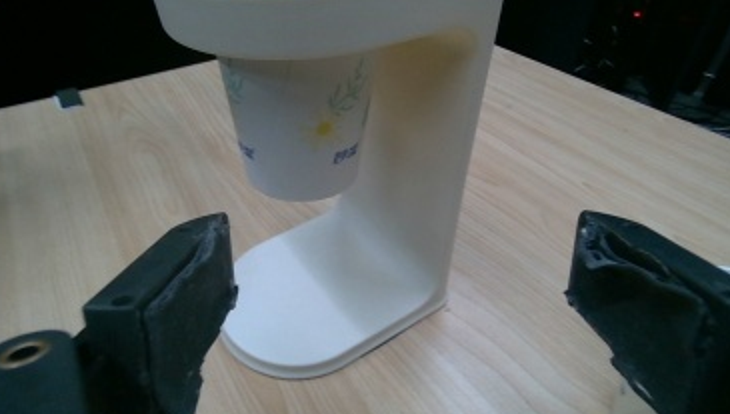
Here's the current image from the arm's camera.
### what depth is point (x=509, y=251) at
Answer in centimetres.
30 centimetres.

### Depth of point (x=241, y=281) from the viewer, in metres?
0.27 metres.

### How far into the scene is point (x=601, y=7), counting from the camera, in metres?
1.65 metres.

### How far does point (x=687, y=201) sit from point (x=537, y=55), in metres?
1.48 metres.

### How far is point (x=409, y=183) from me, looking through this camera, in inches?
9 inches.

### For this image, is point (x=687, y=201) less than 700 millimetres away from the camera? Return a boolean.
True

